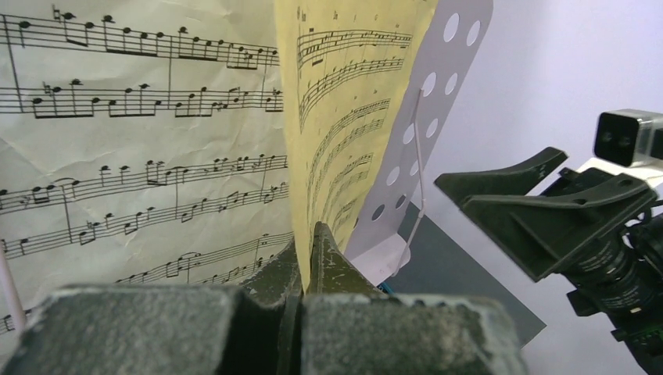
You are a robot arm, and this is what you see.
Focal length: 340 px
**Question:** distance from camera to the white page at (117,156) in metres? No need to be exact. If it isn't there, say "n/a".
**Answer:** 0.12

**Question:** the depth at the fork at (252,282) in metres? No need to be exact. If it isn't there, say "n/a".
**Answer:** n/a

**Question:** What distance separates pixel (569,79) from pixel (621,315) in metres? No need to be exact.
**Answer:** 0.53

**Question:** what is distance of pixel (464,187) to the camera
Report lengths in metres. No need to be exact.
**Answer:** 0.30

